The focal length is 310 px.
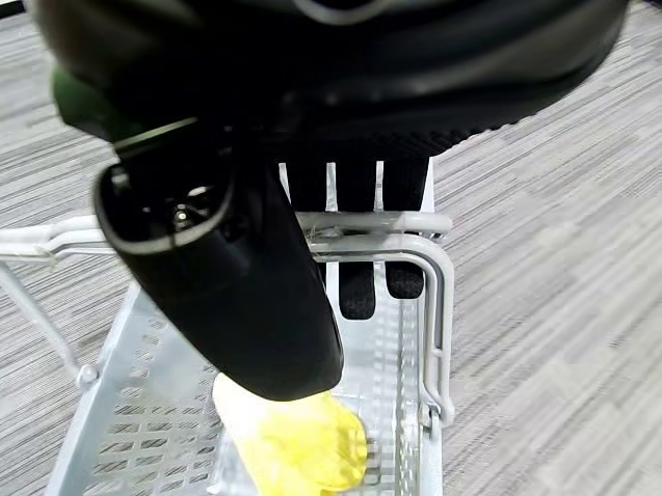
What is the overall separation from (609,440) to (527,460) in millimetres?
173

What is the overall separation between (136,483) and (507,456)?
57.4 centimetres

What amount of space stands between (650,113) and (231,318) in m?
1.706

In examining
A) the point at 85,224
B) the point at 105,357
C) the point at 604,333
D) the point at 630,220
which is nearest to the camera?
the point at 85,224

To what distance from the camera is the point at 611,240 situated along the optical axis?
0.811 metres

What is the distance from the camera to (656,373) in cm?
62.7

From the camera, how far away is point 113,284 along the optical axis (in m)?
0.643

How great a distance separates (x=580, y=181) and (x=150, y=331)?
3.736 feet

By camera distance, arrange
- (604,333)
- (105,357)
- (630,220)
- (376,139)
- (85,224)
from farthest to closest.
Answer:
1. (630,220)
2. (604,333)
3. (105,357)
4. (85,224)
5. (376,139)

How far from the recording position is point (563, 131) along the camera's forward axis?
104.4 cm

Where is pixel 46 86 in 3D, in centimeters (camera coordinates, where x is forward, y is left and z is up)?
(96.1, 87.3, 49.5)

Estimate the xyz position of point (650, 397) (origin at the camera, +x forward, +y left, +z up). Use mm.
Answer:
(599, -635, -299)

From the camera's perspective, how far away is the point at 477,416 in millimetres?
558

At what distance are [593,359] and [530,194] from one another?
0.450 m

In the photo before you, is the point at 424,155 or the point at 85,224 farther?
the point at 85,224

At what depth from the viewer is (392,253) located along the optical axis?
0.355 feet

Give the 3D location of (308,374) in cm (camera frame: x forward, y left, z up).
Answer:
(9.4, 0.7, -3.8)

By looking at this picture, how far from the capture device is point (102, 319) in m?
0.603

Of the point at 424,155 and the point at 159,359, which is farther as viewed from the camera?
the point at 159,359

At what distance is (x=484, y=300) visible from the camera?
687mm

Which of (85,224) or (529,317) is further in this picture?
(529,317)

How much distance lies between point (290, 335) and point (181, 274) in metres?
0.033

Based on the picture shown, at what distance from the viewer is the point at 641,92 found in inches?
48.47
